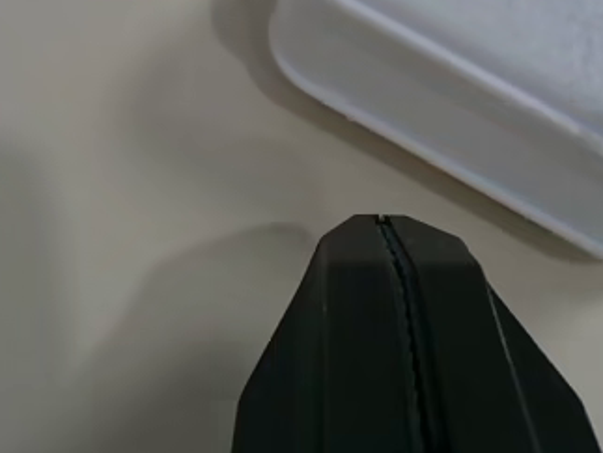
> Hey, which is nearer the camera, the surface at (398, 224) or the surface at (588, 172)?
surface at (398, 224)
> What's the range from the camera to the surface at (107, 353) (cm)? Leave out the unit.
9.9
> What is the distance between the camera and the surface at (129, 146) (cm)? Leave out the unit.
11.7
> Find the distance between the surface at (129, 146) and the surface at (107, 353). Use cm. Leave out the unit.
3.4
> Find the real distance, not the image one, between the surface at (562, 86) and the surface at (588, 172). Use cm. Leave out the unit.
1.4
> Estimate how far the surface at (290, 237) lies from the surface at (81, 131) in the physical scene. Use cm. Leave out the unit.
3.7
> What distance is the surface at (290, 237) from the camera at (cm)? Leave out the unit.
11.5
